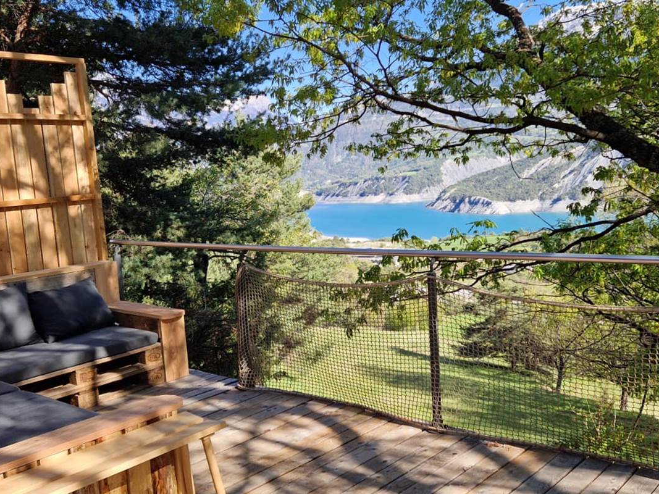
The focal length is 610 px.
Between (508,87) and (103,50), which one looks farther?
(103,50)

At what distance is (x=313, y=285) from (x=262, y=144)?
17.4 ft

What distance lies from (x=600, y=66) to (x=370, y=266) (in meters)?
3.89

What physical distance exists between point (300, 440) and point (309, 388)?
106cm

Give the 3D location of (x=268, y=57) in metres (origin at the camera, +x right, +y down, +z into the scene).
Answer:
(-1.02, -3.17, 10.15)

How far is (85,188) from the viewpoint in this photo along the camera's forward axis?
14.4ft

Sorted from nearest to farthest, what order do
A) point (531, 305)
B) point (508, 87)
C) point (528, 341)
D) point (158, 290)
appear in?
point (528, 341), point (531, 305), point (508, 87), point (158, 290)

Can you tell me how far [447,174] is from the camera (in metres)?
37.8

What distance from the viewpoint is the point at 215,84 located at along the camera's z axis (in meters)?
10.1

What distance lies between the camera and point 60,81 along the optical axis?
9.18m

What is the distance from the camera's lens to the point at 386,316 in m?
4.15

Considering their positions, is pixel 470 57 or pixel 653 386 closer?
pixel 653 386

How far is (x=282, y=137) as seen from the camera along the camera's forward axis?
875cm

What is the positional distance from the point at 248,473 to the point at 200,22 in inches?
332

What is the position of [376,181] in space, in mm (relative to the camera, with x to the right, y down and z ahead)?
(3896, -5408, 50607)

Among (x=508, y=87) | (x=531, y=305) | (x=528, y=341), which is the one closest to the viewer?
(x=528, y=341)

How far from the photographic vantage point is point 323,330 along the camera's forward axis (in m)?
4.74

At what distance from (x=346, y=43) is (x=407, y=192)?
1410 inches

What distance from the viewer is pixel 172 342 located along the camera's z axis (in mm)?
4071

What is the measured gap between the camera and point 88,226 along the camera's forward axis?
444 centimetres

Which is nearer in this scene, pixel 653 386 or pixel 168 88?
pixel 653 386

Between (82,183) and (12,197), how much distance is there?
1.74 feet

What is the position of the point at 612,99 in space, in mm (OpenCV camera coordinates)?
(3098, -1610, 6690)
